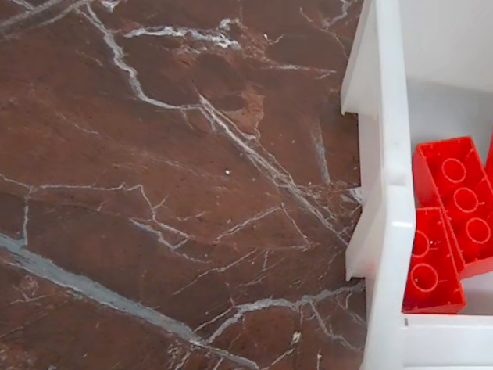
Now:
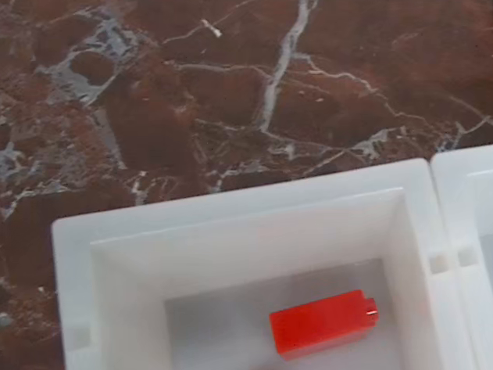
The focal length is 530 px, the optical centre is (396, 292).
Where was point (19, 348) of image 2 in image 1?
[243, 67]
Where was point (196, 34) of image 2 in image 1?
out of view
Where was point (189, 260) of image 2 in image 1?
[424, 4]
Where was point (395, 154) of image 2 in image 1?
out of view
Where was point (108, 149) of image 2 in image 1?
out of view
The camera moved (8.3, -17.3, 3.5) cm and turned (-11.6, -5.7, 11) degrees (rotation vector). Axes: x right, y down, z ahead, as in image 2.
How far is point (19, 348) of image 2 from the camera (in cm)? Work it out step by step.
Match in image 1: (243, 67)
Lens distortion: small, but non-square pixels can throw off triangulation
Depth by eye: about 22.6 cm
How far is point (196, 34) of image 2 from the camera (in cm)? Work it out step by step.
Match in image 1: out of view, so can't triangulate
Depth by eye: about 26.5 cm
